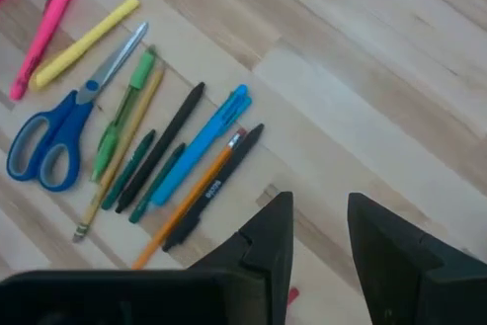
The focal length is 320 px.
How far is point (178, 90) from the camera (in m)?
0.306
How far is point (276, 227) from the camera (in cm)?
7.8
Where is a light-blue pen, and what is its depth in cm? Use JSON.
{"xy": [202, 142], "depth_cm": 29.0}
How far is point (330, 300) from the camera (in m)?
0.277
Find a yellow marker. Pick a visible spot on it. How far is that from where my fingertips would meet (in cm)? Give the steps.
Where the fingertips would meet: pixel (321, 204), depth ≈ 10.9 cm
Yellow marker: pixel (84, 40), depth ≈ 31.2 cm
Forward = object depth - fingertip depth = 31.2 - 10.9 = 20.3 cm
Right of the fingertips ≈ -21.2 cm
Down from the fingertips ≈ -12.5 cm
Straight-line distance = sqrt(forward^2 + right^2 + down^2) = sqrt(20.3^2 + (-21.2)^2 + (-12.5)^2) = 31.9 cm
